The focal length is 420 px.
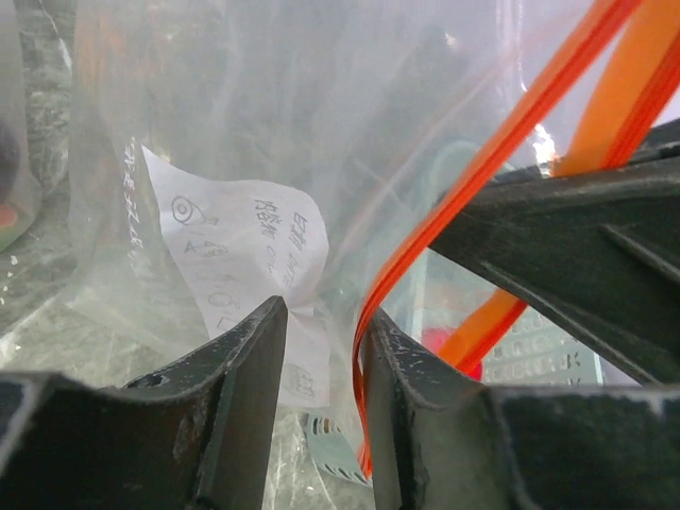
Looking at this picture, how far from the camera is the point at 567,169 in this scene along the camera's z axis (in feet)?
0.28

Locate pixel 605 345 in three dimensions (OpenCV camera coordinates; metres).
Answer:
(0.062, 0.020, 0.096)

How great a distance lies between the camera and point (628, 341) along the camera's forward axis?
0.320 feet

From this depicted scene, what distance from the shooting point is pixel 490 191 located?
9.0 centimetres

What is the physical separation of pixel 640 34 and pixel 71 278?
0.35 m

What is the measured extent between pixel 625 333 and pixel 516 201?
45mm

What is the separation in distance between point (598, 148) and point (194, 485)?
96 millimetres

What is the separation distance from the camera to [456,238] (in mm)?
95

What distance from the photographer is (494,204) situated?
3.44 inches

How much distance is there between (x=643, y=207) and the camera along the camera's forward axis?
0.08m

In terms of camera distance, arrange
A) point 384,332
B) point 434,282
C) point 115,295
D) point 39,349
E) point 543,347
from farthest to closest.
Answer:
point 543,347 → point 115,295 → point 39,349 → point 434,282 → point 384,332

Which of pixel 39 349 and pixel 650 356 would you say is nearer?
pixel 650 356

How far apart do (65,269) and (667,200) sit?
35.8cm

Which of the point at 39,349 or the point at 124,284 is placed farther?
the point at 124,284

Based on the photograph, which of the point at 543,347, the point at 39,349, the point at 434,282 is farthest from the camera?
the point at 543,347

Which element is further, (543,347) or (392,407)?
(543,347)

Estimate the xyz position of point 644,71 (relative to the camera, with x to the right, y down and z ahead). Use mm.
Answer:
(53, -32, 71)

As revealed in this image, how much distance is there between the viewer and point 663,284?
90mm

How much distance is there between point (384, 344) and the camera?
0.329 feet

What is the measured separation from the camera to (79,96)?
0.36 metres

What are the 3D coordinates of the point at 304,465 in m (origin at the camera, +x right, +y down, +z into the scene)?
(-0.029, 0.176, 0.350)

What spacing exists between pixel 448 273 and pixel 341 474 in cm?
18.9

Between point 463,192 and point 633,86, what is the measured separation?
1.36 inches
